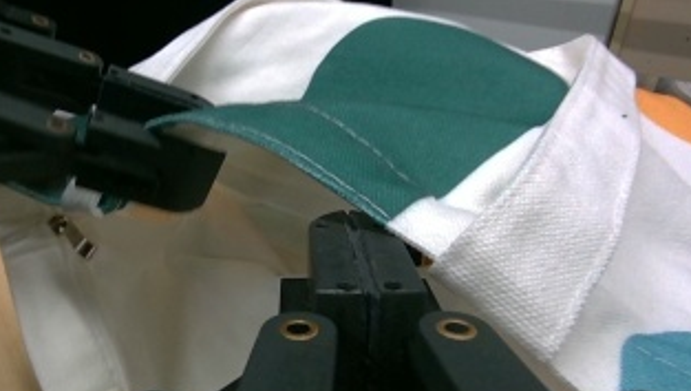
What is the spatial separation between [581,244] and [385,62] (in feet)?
0.360

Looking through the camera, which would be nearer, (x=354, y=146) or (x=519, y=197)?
(x=519, y=197)

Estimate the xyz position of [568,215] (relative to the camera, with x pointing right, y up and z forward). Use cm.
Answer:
(4.9, -0.5, 11.0)

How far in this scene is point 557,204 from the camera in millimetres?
110

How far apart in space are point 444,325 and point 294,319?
0.89 inches

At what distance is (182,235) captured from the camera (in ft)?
0.795

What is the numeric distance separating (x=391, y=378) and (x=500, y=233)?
0.038m

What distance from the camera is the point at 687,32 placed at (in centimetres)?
126.3

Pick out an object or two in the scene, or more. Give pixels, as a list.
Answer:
- white band [513,255]

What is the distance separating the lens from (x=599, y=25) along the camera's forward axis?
4.420 feet

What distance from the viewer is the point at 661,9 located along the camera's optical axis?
4.188 ft

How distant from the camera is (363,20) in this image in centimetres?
20.4

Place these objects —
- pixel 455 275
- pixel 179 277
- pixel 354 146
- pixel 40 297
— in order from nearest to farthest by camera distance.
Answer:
pixel 455 275 → pixel 354 146 → pixel 40 297 → pixel 179 277

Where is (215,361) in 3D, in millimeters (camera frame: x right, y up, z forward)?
(-67, -85, 238)

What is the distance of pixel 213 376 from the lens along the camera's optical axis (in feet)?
0.771

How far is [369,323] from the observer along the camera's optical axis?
7.8cm

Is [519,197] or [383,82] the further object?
[383,82]

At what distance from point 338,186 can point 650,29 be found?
4.883ft
